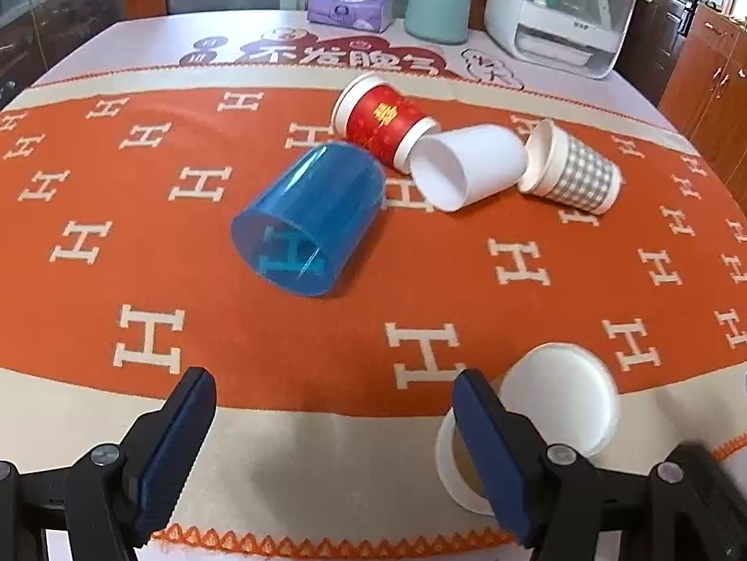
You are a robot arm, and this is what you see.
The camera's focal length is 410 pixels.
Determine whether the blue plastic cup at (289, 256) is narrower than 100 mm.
yes
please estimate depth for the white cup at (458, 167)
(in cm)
29.7 cm
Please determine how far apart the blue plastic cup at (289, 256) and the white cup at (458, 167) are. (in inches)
5.7 in
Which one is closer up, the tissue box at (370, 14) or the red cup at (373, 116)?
the red cup
